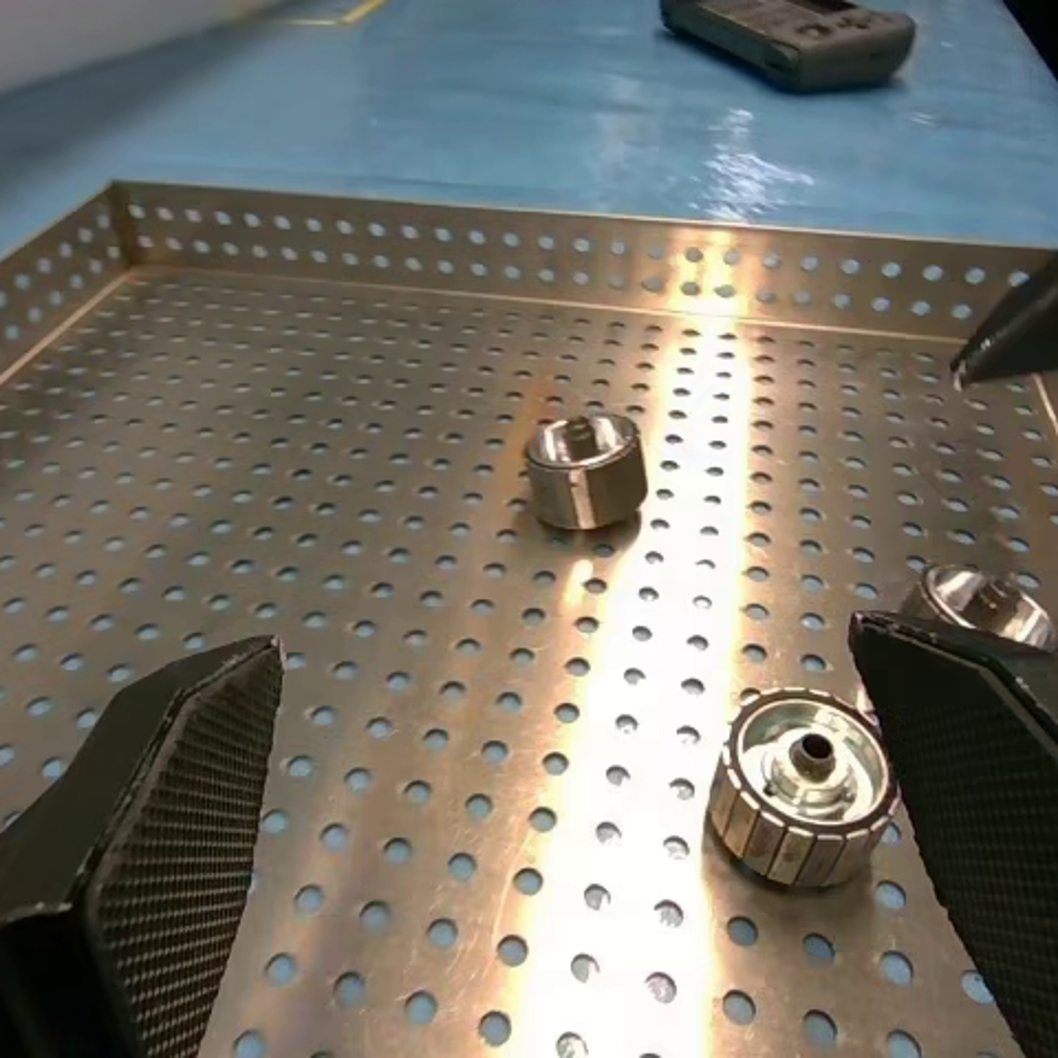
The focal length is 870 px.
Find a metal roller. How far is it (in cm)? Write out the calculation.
Position in the image: (803, 799)
Opposite edges: (760, 873), (845, 703)
Span in the image = sqrt((845 - 760)^2 + (873 - 703)^2) = 190 px
Physical span: about 4.0 cm
Distance from the camera = focal length * physical span / span in the image = 870 * 4.0 / 190 = 18.3 cm
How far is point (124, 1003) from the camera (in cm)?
6.3
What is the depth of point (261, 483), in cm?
28.8
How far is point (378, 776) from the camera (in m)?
0.206
